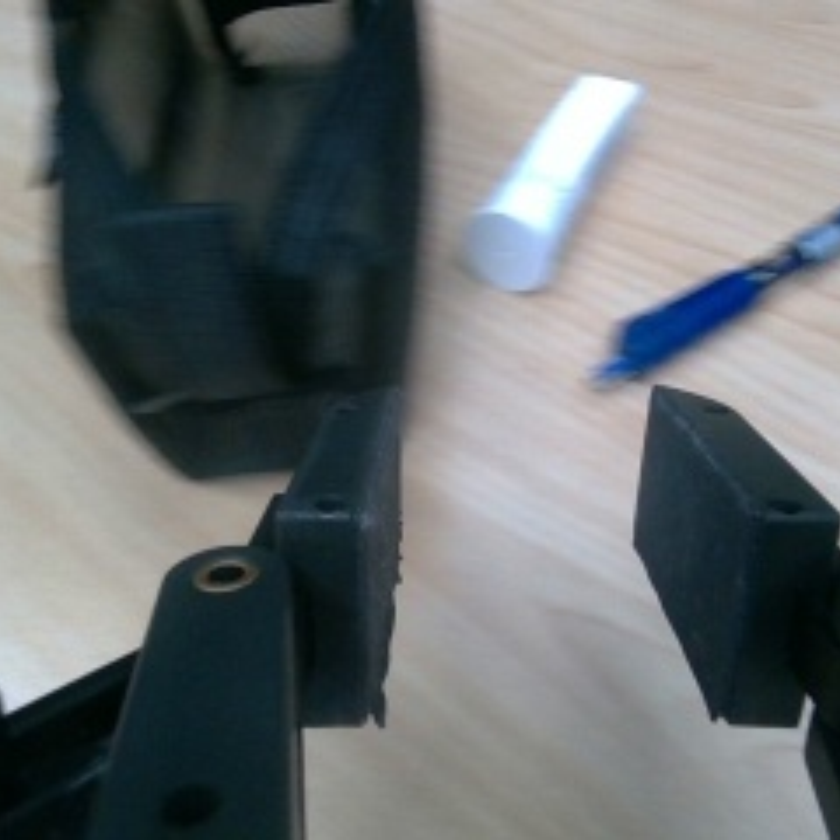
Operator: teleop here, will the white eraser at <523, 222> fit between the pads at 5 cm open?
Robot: yep
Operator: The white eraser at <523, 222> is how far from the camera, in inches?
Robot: I'd say 7.9 in.
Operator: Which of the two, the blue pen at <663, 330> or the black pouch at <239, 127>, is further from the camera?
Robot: It's the black pouch.
